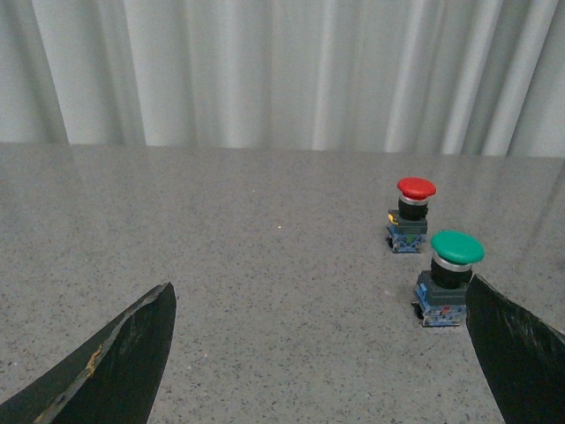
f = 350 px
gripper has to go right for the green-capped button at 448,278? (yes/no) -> Yes
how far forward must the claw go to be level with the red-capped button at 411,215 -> 0.239 meters
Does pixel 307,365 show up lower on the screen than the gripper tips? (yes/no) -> Yes
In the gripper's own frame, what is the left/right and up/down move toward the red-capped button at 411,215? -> Right 0.126 meters; down 0.111 meters
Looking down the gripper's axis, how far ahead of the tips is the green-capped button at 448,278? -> 0.131 meters
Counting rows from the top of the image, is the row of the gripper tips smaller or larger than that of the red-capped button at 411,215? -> Larger
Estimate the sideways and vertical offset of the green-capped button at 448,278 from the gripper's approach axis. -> Right 0.119 meters; down 0.105 meters
